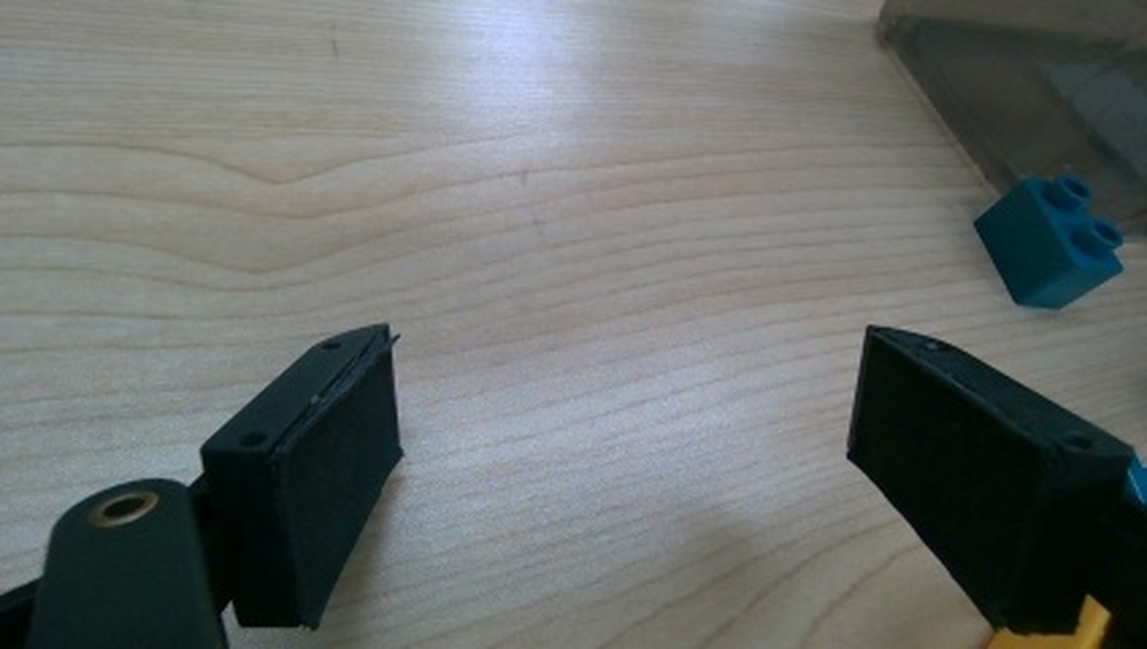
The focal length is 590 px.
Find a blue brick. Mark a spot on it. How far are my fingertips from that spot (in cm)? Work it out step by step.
Where the fingertips would meet: at (627, 357), depth ≈ 11.2 cm
Blue brick: at (1048, 244), depth ≈ 15.6 cm
Ahead = object depth - fingertip depth = 15.6 - 11.2 = 4.4 cm
Right of the fingertips ≈ 11.8 cm
Down from the fingertips ≈ -2.8 cm
Straight-line distance = sqrt(ahead^2 + right^2 + down^2) = sqrt(4.4^2 + 11.8^2 + (-2.8)^2) = 12.9 cm
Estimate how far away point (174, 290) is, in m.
0.112
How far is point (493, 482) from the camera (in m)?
0.106
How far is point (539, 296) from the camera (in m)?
0.130
